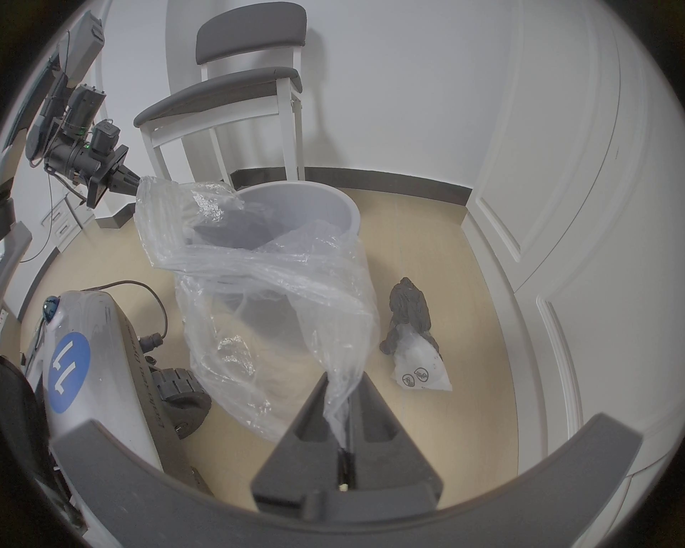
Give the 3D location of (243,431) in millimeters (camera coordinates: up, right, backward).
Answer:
(-267, -168, -230)

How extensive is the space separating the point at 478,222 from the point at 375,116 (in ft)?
1.788

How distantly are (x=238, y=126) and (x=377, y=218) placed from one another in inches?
30.25

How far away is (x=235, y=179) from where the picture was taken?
805 millimetres

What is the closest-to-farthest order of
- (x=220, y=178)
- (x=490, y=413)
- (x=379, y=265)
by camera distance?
1. (x=490, y=413)
2. (x=379, y=265)
3. (x=220, y=178)

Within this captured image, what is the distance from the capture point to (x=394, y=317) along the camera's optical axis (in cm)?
30.2

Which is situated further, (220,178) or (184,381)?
(220,178)

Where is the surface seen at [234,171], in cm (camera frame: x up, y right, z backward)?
(52.6, -55.1, -78.7)

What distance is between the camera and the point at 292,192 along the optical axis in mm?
288

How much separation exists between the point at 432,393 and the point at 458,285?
0.292m

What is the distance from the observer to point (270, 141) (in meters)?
0.693

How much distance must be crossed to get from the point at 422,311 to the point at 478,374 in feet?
0.679

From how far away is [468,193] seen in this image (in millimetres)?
719

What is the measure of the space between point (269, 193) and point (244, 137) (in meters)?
0.724

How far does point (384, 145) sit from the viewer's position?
0.656 metres

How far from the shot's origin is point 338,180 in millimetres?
795

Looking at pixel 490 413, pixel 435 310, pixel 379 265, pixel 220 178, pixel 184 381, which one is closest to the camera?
pixel 184 381

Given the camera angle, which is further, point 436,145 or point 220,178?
point 220,178

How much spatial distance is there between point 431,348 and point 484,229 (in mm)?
426

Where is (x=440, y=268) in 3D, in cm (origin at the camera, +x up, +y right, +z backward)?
(1.7, 28.3, -49.4)

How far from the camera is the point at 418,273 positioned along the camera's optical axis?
477 millimetres

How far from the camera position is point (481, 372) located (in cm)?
29.9

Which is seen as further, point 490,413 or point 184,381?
point 490,413
